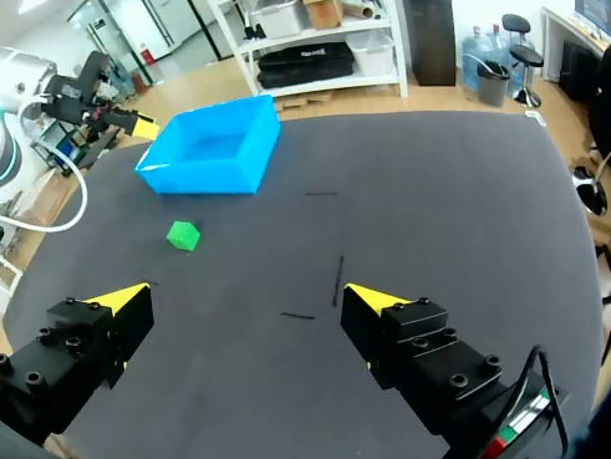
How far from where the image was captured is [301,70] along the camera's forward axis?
5.315ft

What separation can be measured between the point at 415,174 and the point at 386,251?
12.1cm

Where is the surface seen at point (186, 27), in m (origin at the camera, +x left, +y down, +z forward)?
(1.578, -2.858, 2.635)

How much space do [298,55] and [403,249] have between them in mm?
1860

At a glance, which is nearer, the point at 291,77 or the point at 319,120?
the point at 319,120

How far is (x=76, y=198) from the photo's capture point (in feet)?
1.777

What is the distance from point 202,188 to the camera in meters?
0.392

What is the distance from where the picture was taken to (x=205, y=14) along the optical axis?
2.489 metres

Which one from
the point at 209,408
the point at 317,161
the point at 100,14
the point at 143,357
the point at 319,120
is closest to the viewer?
the point at 209,408

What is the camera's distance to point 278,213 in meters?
0.352

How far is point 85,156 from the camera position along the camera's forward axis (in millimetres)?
2458

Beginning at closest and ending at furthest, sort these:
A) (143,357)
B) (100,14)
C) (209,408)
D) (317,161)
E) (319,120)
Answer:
(209,408) → (143,357) → (317,161) → (319,120) → (100,14)

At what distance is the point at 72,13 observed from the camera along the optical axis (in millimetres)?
1945

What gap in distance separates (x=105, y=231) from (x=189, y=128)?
0.283 metres

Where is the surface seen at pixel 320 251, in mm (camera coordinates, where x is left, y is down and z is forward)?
(-17, 26, 304)

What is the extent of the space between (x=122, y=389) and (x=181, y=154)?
44.7cm

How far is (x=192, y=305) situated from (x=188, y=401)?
124 millimetres

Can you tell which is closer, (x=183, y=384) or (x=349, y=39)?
(x=183, y=384)

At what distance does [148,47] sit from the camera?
2.833 metres

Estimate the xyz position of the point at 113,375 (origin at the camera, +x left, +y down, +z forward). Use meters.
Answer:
(0.059, 0.052, 0.061)

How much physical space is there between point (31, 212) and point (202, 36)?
3.356m

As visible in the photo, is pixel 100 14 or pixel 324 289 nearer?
pixel 324 289

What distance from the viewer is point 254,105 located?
413 mm
